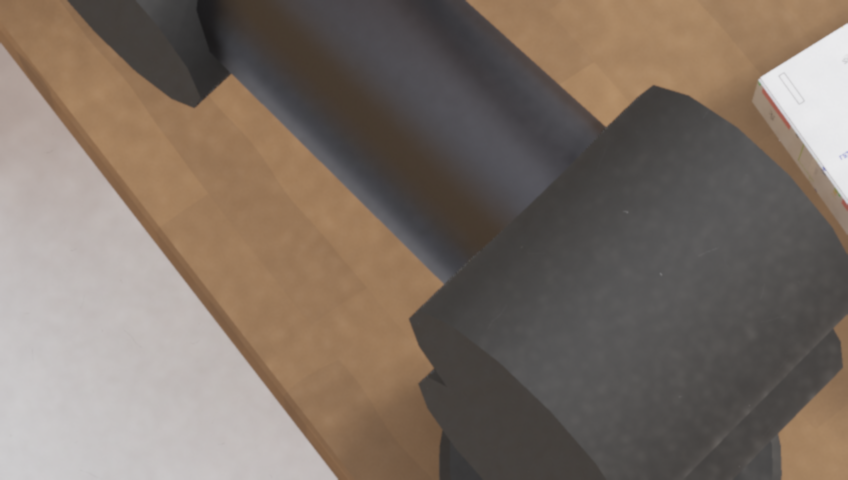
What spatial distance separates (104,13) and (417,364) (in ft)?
0.66

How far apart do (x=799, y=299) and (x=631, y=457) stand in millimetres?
77

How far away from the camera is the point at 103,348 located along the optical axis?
2.02 meters

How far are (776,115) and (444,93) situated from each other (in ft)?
0.87

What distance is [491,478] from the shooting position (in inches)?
47.46

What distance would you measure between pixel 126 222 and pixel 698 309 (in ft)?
3.34

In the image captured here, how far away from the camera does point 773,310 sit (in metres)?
1.08

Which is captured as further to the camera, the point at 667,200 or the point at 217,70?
the point at 217,70

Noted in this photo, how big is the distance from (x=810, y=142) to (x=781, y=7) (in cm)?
7.5

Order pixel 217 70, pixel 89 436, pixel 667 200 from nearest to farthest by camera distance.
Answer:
1. pixel 667 200
2. pixel 217 70
3. pixel 89 436

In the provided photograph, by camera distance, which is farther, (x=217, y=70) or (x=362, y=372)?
(x=362, y=372)

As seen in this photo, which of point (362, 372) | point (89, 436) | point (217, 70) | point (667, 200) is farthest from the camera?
point (89, 436)

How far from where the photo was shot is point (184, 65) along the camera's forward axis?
4.006ft

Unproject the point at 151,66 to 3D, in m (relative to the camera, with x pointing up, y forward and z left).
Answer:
(0.066, 1.267, 0.104)

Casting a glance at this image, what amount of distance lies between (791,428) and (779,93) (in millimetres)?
136

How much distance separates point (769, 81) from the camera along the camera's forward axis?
135.7 cm

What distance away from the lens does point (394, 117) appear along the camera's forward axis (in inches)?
44.91

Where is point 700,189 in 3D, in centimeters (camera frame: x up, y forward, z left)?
(1.6, 107.4, -8.9)

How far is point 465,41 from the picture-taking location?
1153mm

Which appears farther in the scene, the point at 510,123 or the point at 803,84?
the point at 803,84

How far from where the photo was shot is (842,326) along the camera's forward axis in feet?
4.44

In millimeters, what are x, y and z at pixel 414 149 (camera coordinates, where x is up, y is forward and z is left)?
(31, 1133, 3)

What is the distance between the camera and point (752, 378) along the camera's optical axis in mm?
1084
